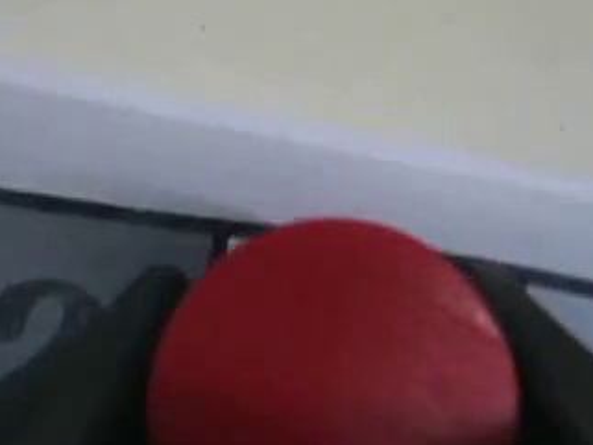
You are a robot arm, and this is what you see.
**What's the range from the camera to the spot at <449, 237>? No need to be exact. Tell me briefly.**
Roughly 0.14 meters from the viewpoint.

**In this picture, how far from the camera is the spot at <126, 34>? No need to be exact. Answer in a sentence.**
Its depth is about 0.14 meters.

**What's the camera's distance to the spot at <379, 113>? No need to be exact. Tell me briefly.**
0.14 meters from the camera.

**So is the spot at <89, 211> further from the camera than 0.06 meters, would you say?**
Yes.

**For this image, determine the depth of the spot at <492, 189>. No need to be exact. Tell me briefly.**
0.14 meters from the camera.

